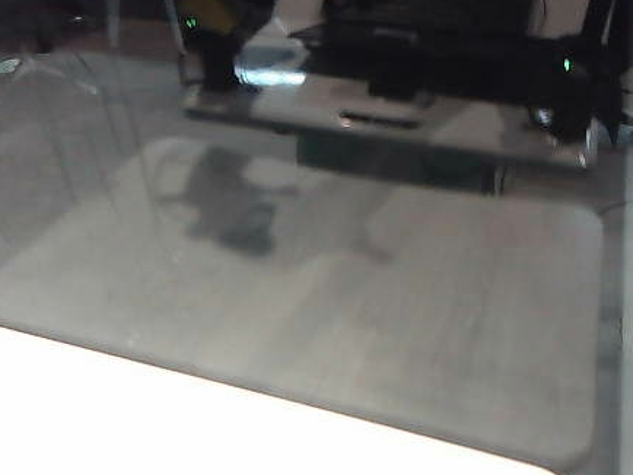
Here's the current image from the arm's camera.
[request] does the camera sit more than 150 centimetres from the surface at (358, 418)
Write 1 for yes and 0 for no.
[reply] 0
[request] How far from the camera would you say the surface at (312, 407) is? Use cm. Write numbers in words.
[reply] sixty-six centimetres
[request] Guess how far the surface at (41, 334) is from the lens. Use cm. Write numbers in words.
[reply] seventy-six centimetres
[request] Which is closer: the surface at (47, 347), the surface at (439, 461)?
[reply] the surface at (439, 461)
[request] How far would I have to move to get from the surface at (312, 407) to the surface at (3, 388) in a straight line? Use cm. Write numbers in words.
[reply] thirty-two centimetres
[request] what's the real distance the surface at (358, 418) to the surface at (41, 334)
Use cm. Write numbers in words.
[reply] thirty-seven centimetres
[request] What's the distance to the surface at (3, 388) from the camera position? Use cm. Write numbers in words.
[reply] sixty-nine centimetres
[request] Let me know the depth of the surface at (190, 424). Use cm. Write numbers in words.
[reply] sixty-five centimetres
